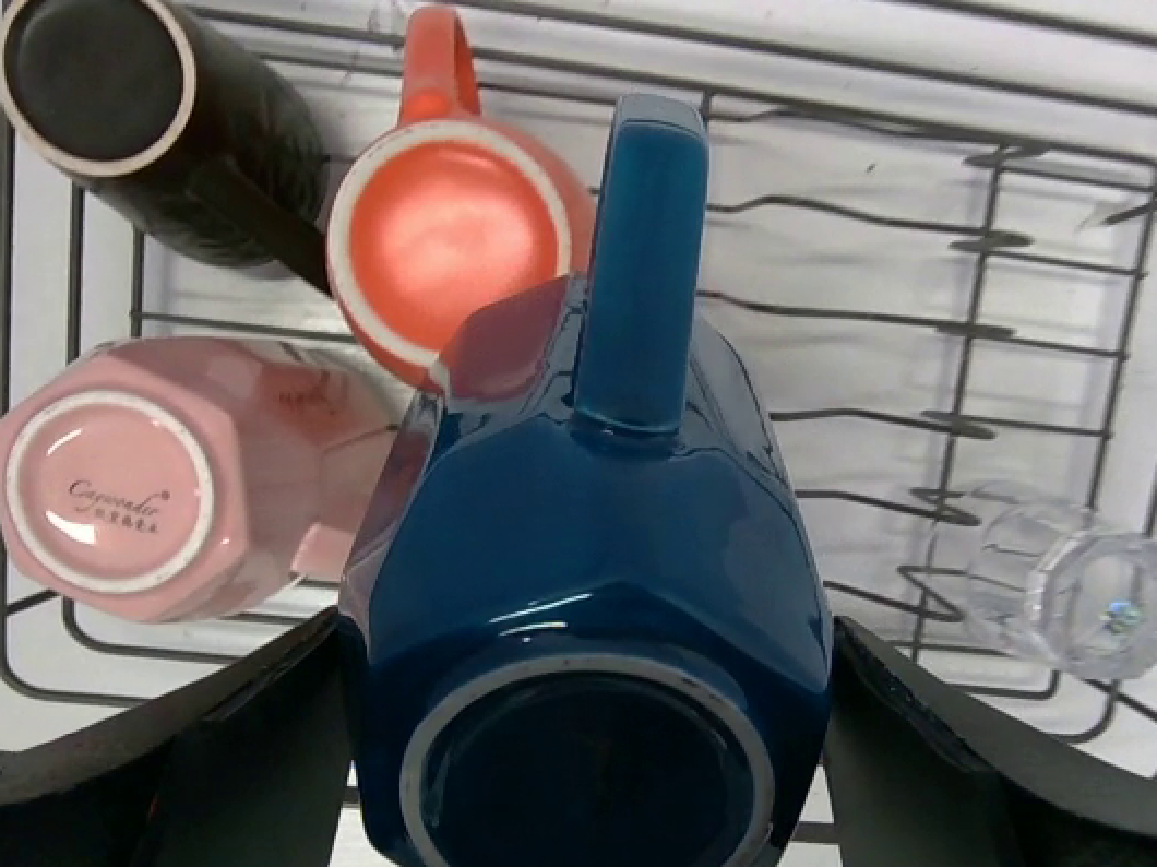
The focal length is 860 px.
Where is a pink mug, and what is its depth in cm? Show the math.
Location: (151, 481)
Endpoints: (195, 337), (195, 619)
Span in the image = 619 - 337 = 282 px
Real span: about 7.0 cm
Depth = focal length * real span / span in the image = 860 * 7.0 / 282 = 21.3 cm
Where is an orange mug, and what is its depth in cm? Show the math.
Location: (457, 230)
Endpoints: (327, 268), (515, 129)
Span in the image = sqrt((515 - 327)^2 + (268 - 129)^2) = 234 px
Real span: about 5.5 cm
Depth = focal length * real span / span in the image = 860 * 5.5 / 234 = 20.2 cm
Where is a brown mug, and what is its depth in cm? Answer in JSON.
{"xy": [132, 99], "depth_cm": 21.2}
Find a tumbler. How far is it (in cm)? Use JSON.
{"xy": [1079, 590], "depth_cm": 26.3}
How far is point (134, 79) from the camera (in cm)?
21.2
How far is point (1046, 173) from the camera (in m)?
0.331
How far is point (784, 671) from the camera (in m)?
0.104
